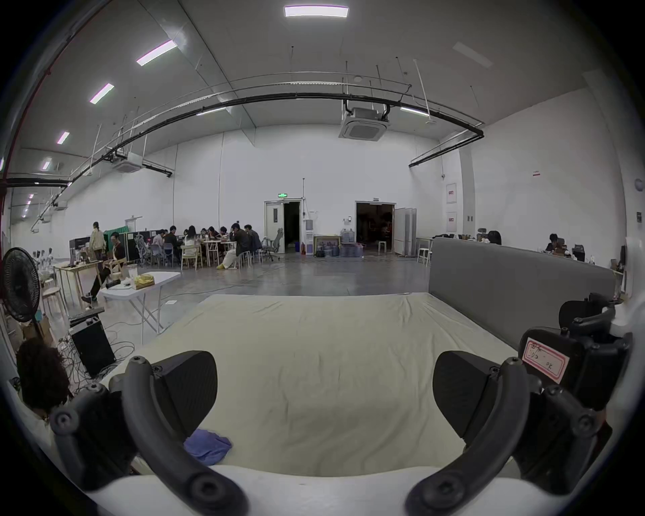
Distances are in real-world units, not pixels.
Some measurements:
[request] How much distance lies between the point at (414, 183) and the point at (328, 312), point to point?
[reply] ~7.69 metres
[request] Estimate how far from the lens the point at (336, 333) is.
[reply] ~1.01 metres
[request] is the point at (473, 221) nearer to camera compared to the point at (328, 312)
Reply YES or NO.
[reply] NO
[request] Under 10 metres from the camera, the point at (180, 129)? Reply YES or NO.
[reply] YES
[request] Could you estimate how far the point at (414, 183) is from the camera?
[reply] ~7.00 metres
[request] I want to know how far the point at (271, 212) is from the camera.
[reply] ~6.98 metres
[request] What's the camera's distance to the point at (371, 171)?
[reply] ~6.86 metres
